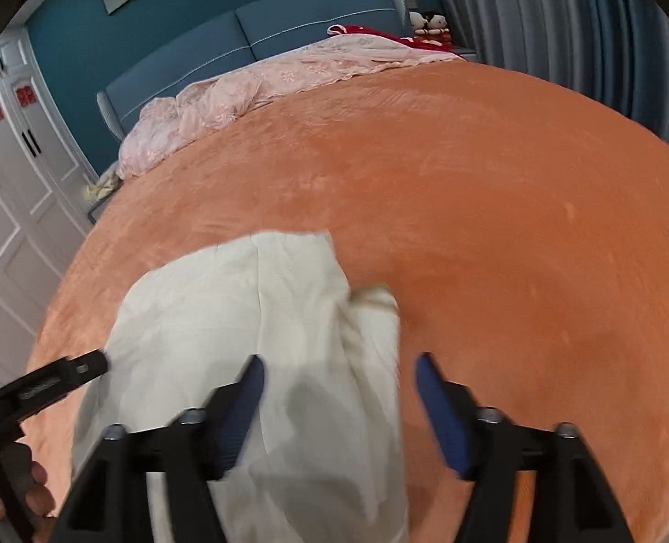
| the pink quilt at x=247, y=99 z distance from camera | 1006 mm |
| the surface at x=435, y=170 z-depth | 333 mm |
